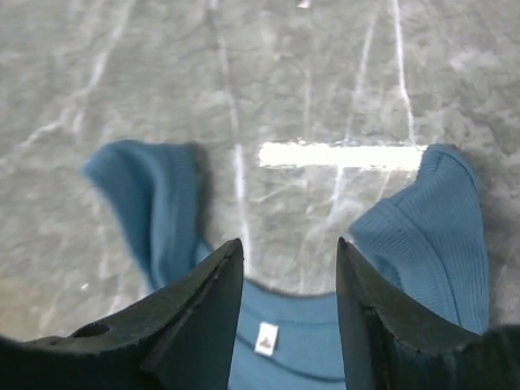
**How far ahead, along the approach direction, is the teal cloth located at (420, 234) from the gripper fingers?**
approx. 2.5 centimeters

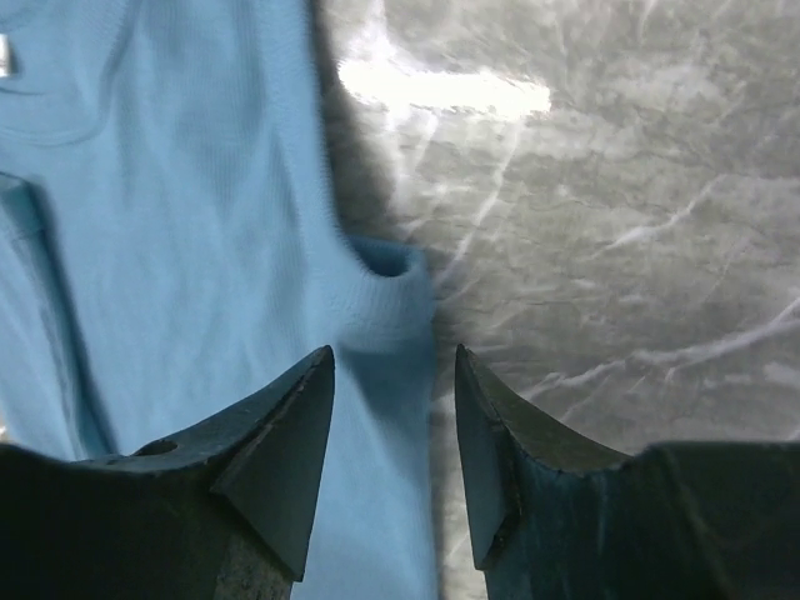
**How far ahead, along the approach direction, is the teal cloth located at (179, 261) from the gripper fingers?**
approx. 5.3 centimeters

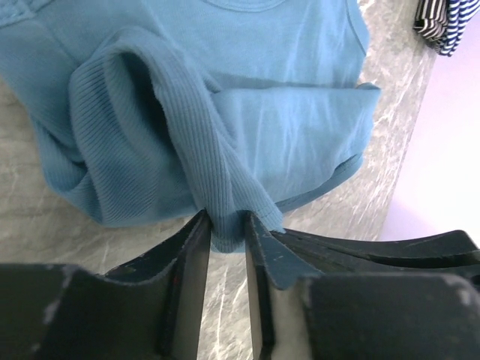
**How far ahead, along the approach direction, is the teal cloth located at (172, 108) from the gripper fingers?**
approx. 1.8 centimeters

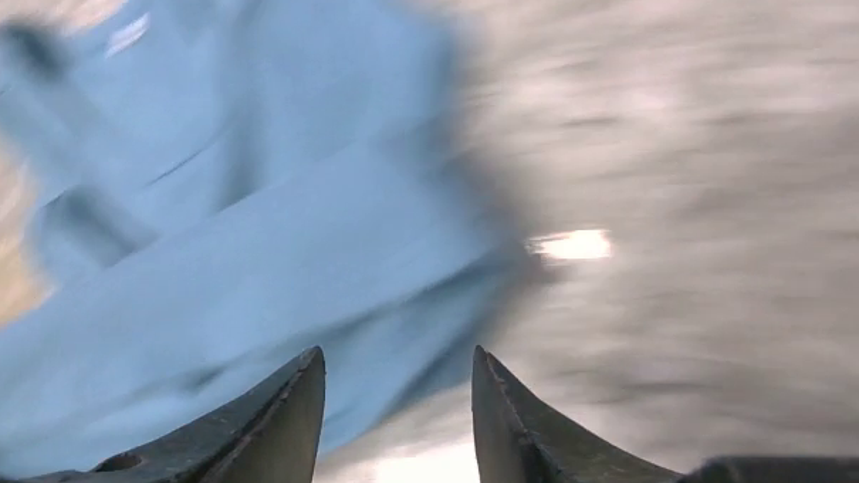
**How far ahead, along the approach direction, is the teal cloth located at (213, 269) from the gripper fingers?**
approx. 7.6 centimeters

